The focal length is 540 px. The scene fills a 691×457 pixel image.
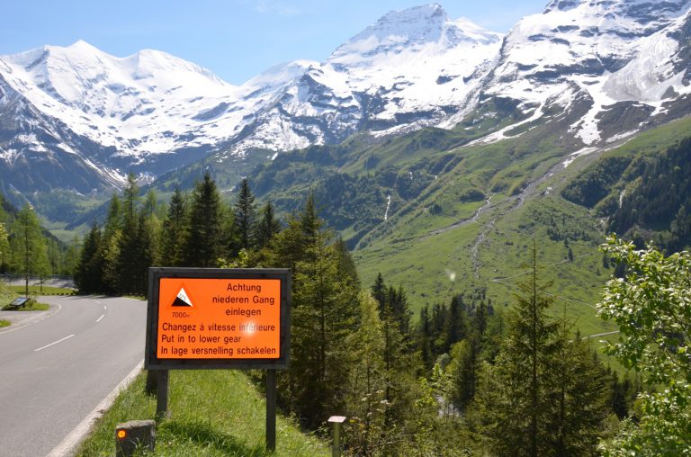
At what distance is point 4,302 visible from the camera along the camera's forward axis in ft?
85.4

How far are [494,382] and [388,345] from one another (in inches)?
444

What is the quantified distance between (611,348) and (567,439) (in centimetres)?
1645

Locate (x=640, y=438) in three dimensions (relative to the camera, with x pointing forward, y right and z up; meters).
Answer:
(11.46, 6.26, -4.47)

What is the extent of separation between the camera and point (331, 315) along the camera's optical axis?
81.6 feet

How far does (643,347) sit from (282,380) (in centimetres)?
1646

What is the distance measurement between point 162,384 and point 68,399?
3820mm

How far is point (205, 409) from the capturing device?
10508 millimetres

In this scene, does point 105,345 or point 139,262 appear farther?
point 139,262

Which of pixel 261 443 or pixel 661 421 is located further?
pixel 661 421

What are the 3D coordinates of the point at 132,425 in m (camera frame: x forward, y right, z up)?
(6.93, -2.74, -2.53)

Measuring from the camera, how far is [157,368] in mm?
8719

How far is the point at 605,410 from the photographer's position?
29578mm

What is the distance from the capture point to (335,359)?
24578 millimetres

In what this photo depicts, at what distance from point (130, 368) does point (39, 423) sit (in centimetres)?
593

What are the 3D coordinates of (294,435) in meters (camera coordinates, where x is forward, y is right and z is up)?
(11.84, -1.12, -4.56)

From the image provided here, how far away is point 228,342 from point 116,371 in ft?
25.6

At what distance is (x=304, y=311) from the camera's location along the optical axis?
23953mm

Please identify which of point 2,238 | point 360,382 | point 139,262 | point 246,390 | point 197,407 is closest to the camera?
point 197,407

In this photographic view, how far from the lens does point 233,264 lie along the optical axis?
2730 centimetres

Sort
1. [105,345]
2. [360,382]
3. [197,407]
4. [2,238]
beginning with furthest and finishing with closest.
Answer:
[2,238] > [360,382] > [105,345] > [197,407]

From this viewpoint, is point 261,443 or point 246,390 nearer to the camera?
point 261,443

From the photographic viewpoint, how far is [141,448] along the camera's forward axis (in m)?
6.92
